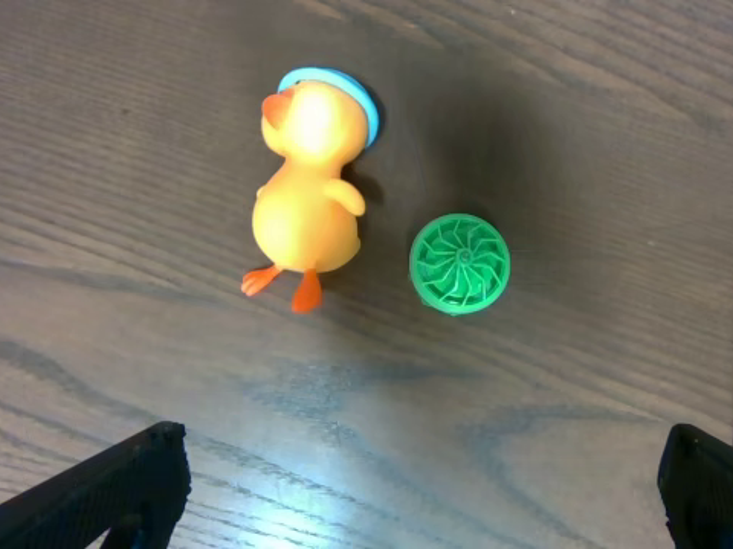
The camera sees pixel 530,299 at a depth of twenty-seven centimetres.
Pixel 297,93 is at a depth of twenty-four centimetres.
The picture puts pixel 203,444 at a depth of twenty-six centimetres.
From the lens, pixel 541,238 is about twenty-eight centimetres away.
